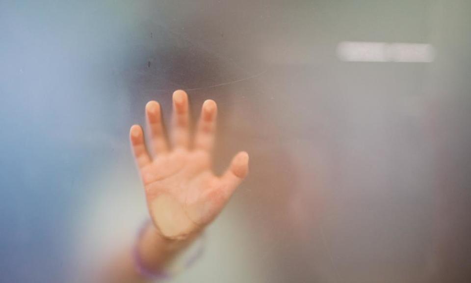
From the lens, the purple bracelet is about 0.42 m away.
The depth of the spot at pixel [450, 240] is 0.42 m.
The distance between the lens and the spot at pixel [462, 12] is 0.42 m.
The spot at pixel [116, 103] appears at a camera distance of 0.41 m.
